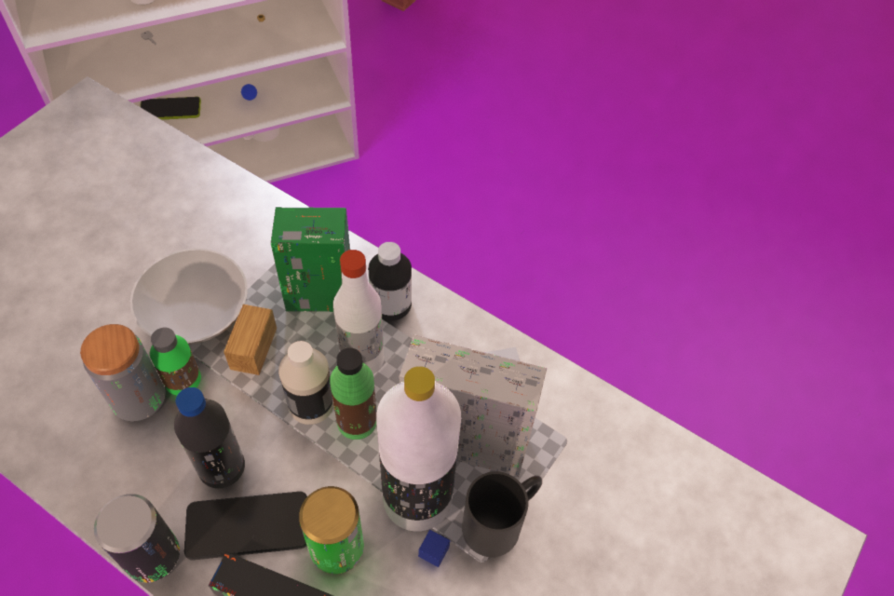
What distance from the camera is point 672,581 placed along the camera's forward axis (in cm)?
102.2

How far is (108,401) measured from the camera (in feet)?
3.520

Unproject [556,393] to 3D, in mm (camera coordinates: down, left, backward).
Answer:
(131, -151, -1160)

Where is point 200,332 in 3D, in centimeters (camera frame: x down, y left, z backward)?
(4.9, 34.7, -118.5)

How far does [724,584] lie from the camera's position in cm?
102.2

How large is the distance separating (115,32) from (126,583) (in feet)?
3.584

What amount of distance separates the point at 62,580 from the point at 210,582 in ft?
2.770

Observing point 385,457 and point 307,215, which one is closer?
point 385,457

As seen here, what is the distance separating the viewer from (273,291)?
1235 millimetres

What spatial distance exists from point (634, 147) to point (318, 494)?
1.666 m

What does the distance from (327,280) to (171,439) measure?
0.291 meters

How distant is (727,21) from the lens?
2.651 metres

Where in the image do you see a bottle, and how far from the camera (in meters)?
(418,450), 0.847 meters

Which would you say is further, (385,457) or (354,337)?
(354,337)

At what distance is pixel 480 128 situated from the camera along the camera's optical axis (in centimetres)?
235.0

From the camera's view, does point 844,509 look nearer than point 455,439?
No

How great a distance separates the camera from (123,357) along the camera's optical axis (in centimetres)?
101.1

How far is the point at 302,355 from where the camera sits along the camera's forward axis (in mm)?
1018
